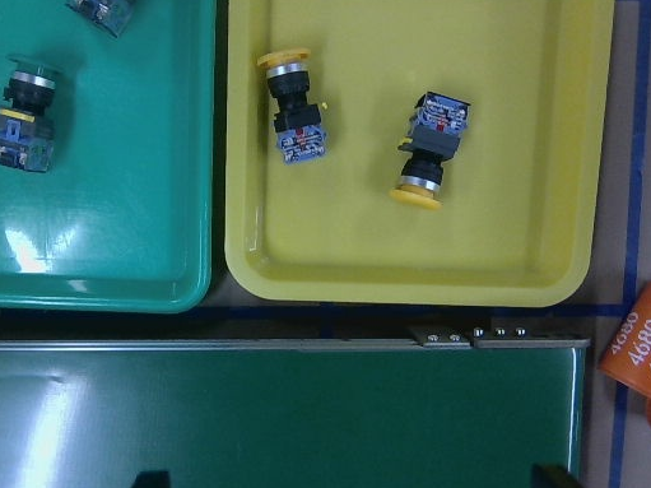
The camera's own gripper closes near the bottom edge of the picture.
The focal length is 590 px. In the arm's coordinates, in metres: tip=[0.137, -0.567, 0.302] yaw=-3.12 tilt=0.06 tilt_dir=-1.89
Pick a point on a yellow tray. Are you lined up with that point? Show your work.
Yellow tray: pixel (506, 37)
Spot straight below the gripper: (313, 319)
Offset right in the image ~ 0.145 m
Offset up in the image ~ 0.208 m
Image right, in the arm's axes = (cos(yaw), sin(yaw)) = (cos(-3.12), sin(-3.12)) = (-1.000, -0.022)
Image up, in the arm's axes = (-sin(yaw), cos(yaw)) = (0.022, -1.000)
Move = offset right * image right + offset up * image up = 0.145 * (-1.000, -0.022) + 0.208 * (0.022, -1.000) = (-0.140, -0.211) m
Target = tip + move = (0.137, -0.567) + (-0.140, -0.211) = (-0.003, -0.778) m
Length of the move = sqrt((-0.140)**2 + (-0.211)**2) = 0.253 m
Lined up (within 0.02 m)? 0.253 >= 0.02, so no
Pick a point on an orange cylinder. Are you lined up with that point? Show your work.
Orange cylinder: pixel (650, 344)
Spot straight below the gripper: (313, 319)
Offset right in the image ~ 0.243 m
Offset up in the image ~ -0.017 m
Image right, in the arm's axes = (cos(yaw), sin(yaw)) = (cos(-3.12), sin(-3.12)) = (-1.000, -0.022)
Image up, in the arm's axes = (-sin(yaw), cos(yaw)) = (0.022, -1.000)
Move = offset right * image right + offset up * image up = 0.243 * (-1.000, -0.022) + (-0.017) * (0.022, -1.000) = (-0.243, 0.012) m
Target = tip + move = (0.137, -0.567) + (-0.243, 0.012) = (-0.106, -0.555) m
Length of the move = sqrt((-0.243)**2 + 0.012**2) = 0.243 m
Lined up (within 0.02 m)? 0.243 >= 0.02, so no
